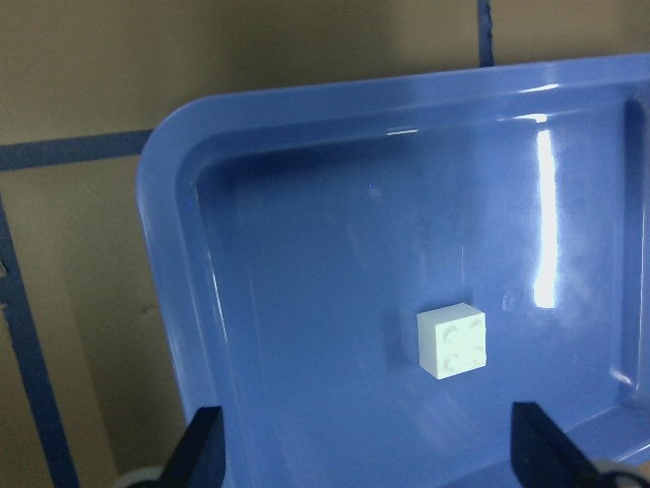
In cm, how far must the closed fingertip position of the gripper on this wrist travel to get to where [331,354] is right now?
9.0

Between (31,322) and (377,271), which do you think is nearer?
(31,322)

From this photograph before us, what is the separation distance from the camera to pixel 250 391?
23.6 cm

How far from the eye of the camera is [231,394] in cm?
22.9

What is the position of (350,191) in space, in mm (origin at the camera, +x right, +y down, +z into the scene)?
(12, -27, 237)

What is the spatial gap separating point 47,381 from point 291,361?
0.360ft

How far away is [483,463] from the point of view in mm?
304

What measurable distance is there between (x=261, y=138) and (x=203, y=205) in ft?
0.131

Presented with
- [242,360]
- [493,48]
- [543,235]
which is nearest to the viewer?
[242,360]

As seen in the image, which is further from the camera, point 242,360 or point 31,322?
point 242,360

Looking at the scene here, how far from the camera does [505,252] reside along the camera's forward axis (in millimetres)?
279

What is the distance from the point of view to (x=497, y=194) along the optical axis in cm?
27.0

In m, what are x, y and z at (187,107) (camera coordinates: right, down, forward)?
(-0.052, -0.051, 0.175)

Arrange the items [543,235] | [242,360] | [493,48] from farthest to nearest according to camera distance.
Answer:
[543,235]
[493,48]
[242,360]

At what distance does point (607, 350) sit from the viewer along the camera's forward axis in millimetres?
328

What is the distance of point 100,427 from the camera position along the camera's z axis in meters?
0.214

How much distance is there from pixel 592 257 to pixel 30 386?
12.67 inches

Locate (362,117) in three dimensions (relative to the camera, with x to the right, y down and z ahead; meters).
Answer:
(0.015, -0.056, 0.206)

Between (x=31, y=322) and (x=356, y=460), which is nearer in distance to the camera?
(x=31, y=322)

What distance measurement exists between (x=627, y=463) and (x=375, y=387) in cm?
19.0

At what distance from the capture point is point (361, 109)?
201 mm

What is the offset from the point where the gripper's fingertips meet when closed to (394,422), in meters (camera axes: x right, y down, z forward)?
(0.026, 0.044, 0.112)

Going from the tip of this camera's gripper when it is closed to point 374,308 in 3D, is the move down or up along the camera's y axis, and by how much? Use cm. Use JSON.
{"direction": "up", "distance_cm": 2.4}

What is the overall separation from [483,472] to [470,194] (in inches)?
7.06

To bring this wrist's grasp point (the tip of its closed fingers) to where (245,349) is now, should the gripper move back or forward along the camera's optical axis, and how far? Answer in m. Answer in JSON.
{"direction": "forward", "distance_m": 0.071}

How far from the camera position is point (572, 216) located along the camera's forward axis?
11.55 inches

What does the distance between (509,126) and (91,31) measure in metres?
0.211
